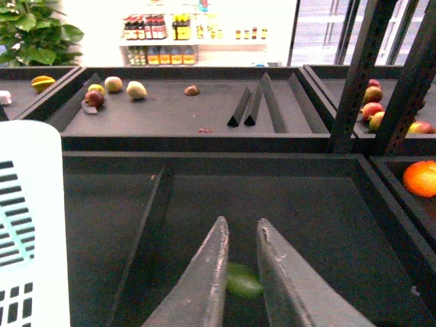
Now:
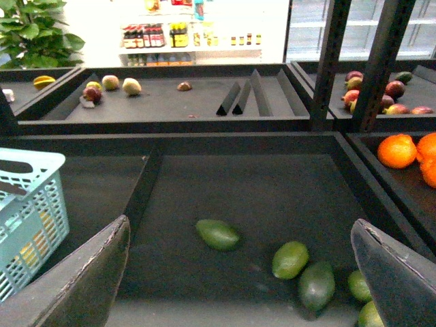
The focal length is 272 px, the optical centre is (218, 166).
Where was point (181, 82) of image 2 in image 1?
[188, 85]
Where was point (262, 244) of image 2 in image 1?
hidden
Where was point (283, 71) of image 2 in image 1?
[295, 76]
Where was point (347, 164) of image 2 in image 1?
[372, 193]
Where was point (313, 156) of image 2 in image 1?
[332, 178]
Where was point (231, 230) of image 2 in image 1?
[254, 276]
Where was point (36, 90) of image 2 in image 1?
[34, 91]
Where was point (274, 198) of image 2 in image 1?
[295, 231]
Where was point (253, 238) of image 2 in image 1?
hidden
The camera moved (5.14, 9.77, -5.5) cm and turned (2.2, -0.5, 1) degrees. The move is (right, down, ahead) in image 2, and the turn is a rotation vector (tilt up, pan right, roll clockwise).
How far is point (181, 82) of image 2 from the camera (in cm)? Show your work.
In image 1: (188, 85)
Lens distortion: small
Without the rotation = (188, 85) rotated by (-2.2, 0.5, -1) degrees = (189, 97)
Parallax in y = 97 − 82 = 15 px
Pixels from centre = 97 − 166 = -69 px
Depth = (focal length × move down − pixels from centre × move ahead) / parallax = (272 × 9.77 − (-69) × (-5.5)) / 15 = (2657.44 − 379.5) / 15 = 2277.94 / 15 = 151.9 cm
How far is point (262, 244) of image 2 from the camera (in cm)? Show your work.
In image 1: hidden, so can't triangulate
Estimated depth ≈ 58.9 cm
